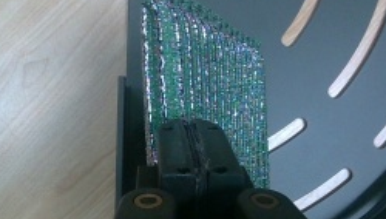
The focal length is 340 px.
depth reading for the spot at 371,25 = 21 cm
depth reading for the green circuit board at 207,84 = 15 cm
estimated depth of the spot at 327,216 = 20 cm
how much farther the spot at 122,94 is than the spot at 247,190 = 11 cm
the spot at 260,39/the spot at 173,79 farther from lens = the spot at 260,39
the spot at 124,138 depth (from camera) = 19 cm
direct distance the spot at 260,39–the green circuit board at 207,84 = 7 cm
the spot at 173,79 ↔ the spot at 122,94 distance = 7 cm
